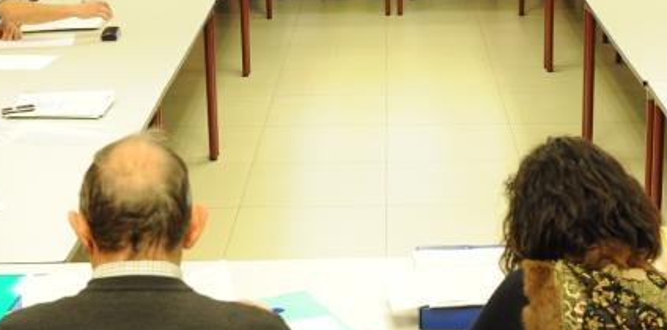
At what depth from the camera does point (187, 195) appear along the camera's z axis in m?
2.20

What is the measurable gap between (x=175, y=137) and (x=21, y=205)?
3055 mm

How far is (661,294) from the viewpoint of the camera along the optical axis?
2160 mm

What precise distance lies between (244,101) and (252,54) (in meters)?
1.02

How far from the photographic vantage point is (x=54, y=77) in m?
4.75

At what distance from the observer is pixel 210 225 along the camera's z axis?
5361 mm

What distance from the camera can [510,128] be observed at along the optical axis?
6427 mm

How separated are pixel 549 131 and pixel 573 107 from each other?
0.36 metres

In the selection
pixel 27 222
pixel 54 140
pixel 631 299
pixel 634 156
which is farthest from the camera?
pixel 634 156

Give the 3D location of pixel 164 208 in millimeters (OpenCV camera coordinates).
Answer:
(-257, 66, 2116)

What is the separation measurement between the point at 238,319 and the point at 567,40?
642 centimetres

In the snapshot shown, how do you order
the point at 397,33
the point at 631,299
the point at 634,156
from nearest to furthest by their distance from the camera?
the point at 631,299, the point at 634,156, the point at 397,33

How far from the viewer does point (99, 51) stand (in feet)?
16.9

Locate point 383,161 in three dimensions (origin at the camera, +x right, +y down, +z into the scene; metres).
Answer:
(0.21, -0.02, 5.98)

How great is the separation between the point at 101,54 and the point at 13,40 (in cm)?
47

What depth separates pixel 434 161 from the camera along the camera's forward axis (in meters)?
5.94

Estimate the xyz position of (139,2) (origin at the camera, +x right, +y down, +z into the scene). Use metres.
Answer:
(-0.85, -0.71, 6.09)

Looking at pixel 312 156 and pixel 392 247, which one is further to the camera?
pixel 312 156

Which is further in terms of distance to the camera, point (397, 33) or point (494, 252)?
point (397, 33)

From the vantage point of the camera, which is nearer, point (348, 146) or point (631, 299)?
point (631, 299)

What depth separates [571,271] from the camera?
7.21ft

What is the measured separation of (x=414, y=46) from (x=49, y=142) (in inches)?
171

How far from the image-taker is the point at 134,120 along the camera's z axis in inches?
167
